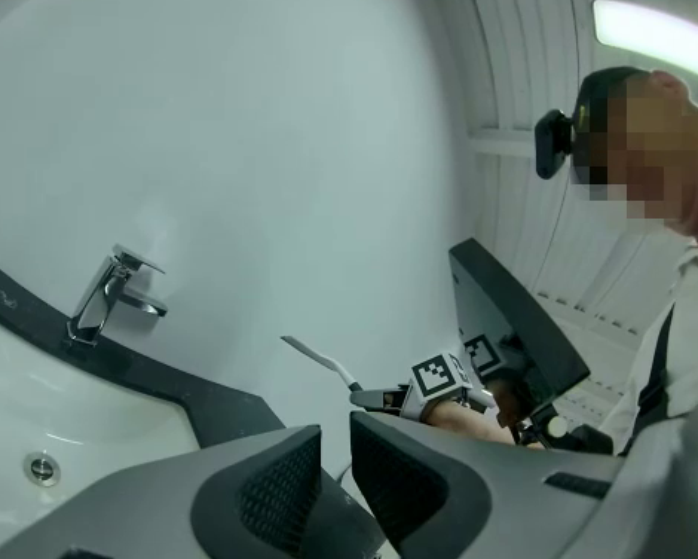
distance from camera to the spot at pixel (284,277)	577 millimeters
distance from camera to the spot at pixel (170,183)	329 millimeters
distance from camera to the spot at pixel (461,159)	1312 millimeters
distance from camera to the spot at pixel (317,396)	815 millimeters
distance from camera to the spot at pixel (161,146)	297 millimeters
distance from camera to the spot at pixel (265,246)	515 millimeters
